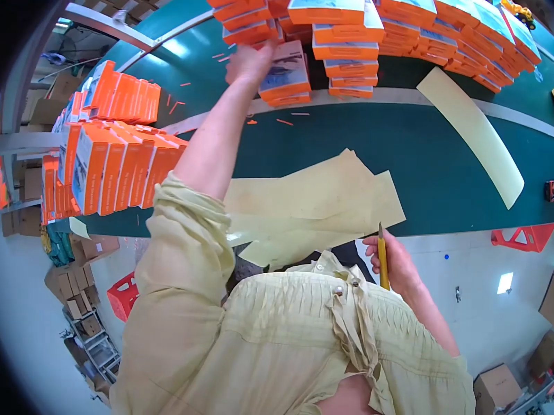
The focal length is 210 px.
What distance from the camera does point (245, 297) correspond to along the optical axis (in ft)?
0.655

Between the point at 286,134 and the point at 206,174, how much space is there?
0.900ft

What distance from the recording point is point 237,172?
0.502m

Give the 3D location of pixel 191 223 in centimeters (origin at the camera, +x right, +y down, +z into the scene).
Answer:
(-8.9, 1.6, 20.5)

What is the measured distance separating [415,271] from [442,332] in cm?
13.3

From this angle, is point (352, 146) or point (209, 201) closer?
point (209, 201)

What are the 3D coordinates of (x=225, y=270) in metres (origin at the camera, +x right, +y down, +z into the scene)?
(-0.065, 0.078, 0.252)

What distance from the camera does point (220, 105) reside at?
250mm

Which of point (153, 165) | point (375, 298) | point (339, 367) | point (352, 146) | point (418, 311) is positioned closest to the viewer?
point (339, 367)

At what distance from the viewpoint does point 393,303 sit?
197mm

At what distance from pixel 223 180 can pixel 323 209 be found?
250 mm

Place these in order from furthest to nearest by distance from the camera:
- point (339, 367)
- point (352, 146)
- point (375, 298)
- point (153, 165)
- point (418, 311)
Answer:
point (352, 146) > point (153, 165) > point (418, 311) > point (375, 298) > point (339, 367)

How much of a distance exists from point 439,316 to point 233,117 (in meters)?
0.453

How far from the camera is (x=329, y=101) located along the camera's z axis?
1.344 feet

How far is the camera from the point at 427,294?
0.269 meters

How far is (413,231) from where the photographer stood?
394 millimetres

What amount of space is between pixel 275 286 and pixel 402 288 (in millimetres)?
230

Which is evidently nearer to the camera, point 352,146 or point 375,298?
point 375,298

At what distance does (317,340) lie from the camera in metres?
0.164

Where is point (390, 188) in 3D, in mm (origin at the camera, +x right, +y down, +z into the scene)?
(239, -43, 401)

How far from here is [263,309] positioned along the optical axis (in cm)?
20.1

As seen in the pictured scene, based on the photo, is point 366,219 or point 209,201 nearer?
point 209,201

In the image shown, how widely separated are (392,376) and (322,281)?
133 mm
